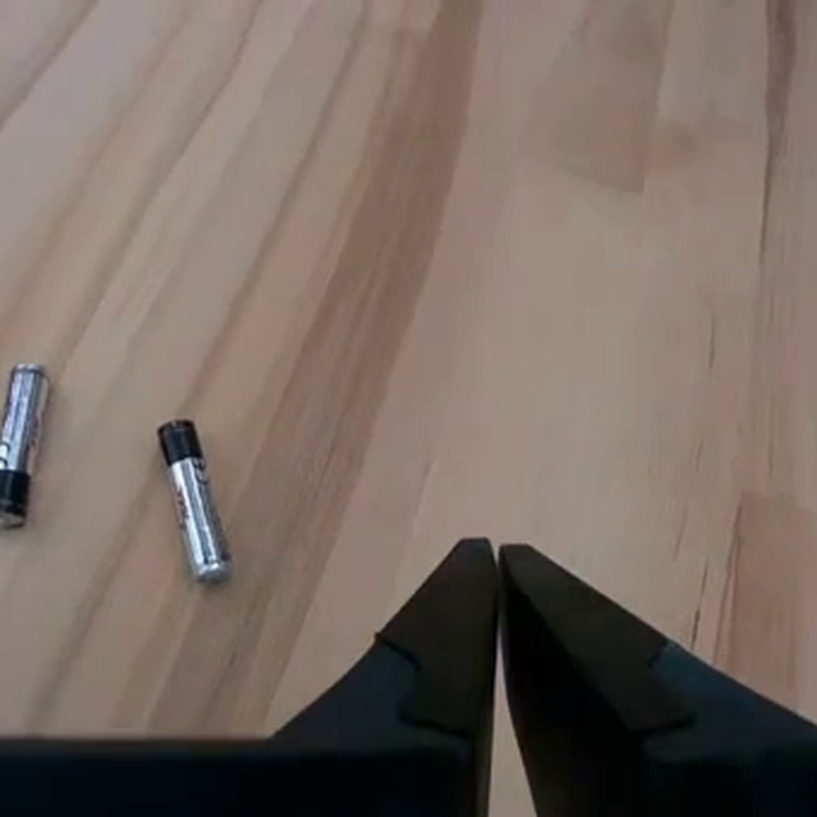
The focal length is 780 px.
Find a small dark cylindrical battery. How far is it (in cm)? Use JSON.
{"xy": [8, 492], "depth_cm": 19.1}
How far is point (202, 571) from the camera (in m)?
0.192
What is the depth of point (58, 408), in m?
0.211
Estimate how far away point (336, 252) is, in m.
0.248
